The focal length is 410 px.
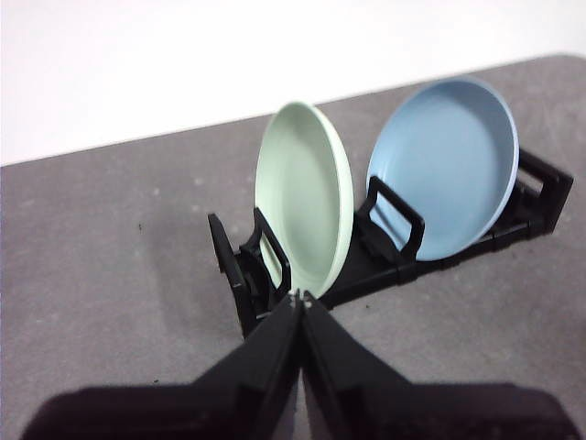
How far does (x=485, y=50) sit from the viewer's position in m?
0.95

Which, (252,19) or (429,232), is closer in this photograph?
(429,232)

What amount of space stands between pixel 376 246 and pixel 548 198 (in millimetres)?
205

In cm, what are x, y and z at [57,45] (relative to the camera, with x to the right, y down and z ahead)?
(-37.9, -27.4, 65.1)

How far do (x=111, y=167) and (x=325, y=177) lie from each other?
1.492 feet

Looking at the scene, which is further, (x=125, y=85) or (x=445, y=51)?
(x=445, y=51)

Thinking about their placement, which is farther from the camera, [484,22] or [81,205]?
[484,22]

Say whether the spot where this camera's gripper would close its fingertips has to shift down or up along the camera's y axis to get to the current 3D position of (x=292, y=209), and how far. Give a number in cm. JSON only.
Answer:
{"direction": "up", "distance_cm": 4.0}

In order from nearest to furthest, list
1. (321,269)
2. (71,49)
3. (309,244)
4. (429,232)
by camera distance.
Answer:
(321,269), (309,244), (429,232), (71,49)

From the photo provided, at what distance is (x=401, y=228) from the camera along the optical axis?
509mm

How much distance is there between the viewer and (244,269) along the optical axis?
473 mm

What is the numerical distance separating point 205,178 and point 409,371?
427 millimetres

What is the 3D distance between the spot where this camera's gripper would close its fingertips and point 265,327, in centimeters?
3.1

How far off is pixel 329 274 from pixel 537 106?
2.131 feet

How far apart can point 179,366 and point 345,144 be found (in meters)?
0.46

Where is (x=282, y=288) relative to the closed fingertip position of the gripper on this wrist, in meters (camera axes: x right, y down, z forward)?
(-0.017, 0.040, 0.279)

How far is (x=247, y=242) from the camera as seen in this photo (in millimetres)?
487

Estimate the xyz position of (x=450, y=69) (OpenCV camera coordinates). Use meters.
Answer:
(0.341, -0.343, 0.945)

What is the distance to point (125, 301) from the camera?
46.2cm

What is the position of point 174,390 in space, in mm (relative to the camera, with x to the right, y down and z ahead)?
(-17, 23, 57)

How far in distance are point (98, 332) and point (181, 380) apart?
114mm

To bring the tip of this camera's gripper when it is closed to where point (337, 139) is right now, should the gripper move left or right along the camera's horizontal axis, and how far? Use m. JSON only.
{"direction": "right", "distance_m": 0.032}

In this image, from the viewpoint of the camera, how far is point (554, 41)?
101.1cm

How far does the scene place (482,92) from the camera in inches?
18.17

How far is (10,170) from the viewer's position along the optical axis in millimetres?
705

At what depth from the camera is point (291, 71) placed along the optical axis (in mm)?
813

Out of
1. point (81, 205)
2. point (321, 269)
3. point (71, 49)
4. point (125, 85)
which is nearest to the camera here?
point (321, 269)
